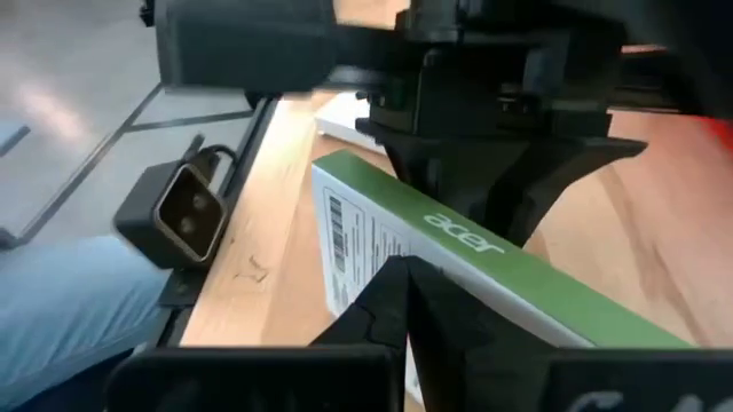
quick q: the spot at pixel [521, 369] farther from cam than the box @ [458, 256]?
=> no
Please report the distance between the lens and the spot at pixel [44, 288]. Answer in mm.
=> 425 millimeters
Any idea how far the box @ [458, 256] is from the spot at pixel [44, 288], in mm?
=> 525 millimeters
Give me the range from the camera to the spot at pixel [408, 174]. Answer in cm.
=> 12.3 centimeters
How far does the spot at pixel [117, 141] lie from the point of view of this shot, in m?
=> 1.772 meters
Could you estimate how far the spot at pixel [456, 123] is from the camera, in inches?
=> 4.3 inches
